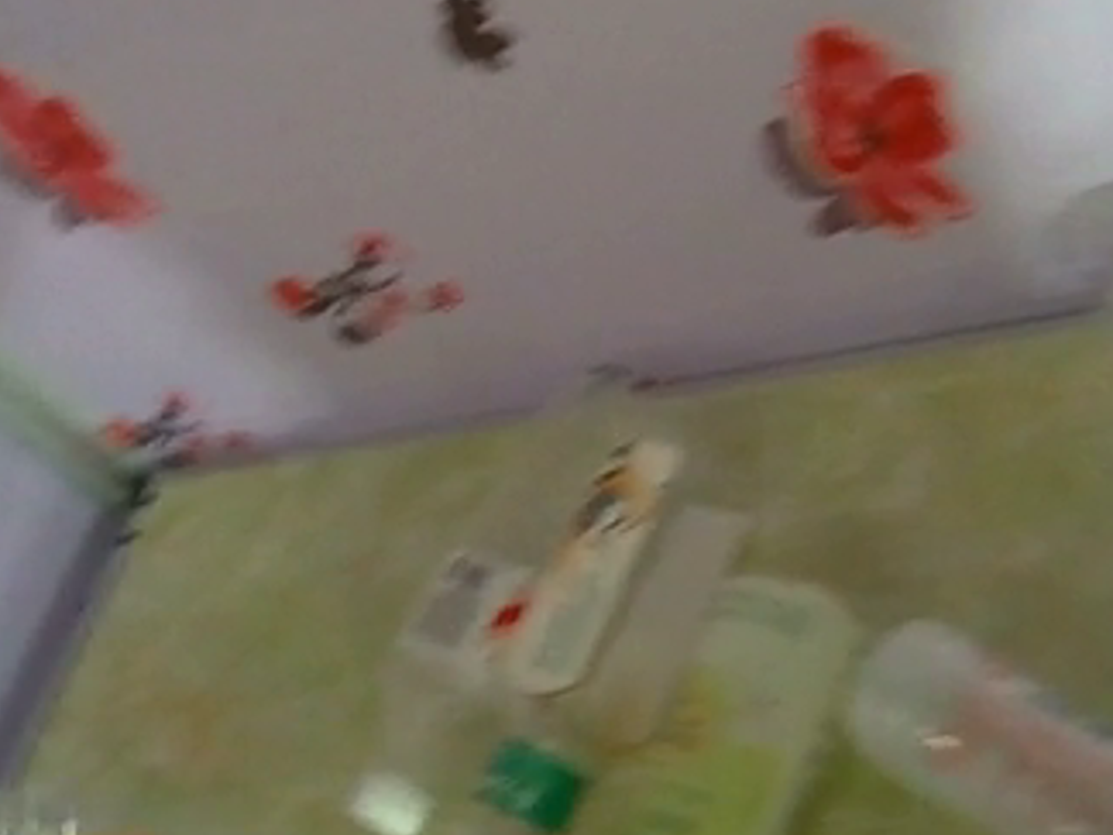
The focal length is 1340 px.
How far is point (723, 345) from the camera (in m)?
0.700
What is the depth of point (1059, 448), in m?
0.563
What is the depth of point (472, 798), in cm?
56.9
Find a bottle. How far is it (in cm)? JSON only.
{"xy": [960, 726], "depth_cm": 44.3}
